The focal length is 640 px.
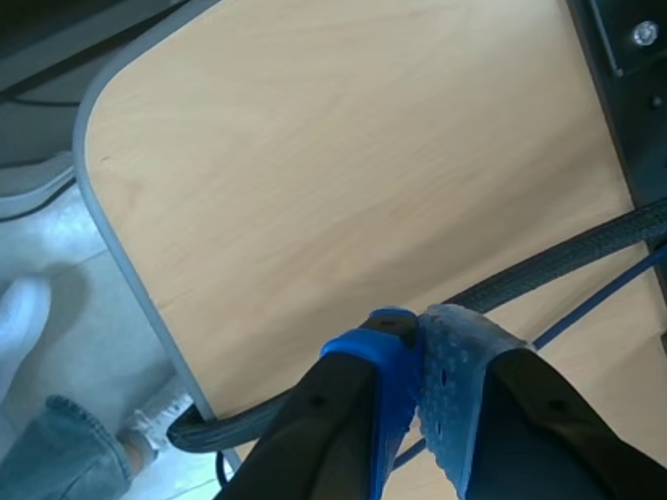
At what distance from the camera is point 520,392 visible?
92mm

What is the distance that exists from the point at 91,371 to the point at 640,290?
3.195 ft

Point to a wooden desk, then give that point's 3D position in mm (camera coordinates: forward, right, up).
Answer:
(342, 152), at (306, 4, 45)

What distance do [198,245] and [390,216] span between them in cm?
9.5

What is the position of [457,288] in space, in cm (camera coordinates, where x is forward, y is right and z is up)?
(31.5, 6.2, -2.0)

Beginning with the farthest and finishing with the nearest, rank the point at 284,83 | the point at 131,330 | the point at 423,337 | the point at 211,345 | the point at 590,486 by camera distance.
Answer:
the point at 131,330
the point at 211,345
the point at 284,83
the point at 423,337
the point at 590,486

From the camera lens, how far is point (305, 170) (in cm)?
30.8

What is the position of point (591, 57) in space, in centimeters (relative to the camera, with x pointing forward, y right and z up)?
(29.0, 11.6, 8.7)

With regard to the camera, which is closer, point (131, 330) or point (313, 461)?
point (313, 461)

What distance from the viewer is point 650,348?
31.8cm

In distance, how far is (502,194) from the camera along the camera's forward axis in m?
0.31

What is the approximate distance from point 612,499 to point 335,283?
9.90 inches

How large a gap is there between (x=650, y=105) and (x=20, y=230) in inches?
39.06

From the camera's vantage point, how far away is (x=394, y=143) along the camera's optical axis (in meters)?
0.30

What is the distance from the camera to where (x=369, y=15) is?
0.29 meters

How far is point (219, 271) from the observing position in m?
0.32

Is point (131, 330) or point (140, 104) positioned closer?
point (140, 104)

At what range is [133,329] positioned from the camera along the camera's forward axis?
1.07 metres
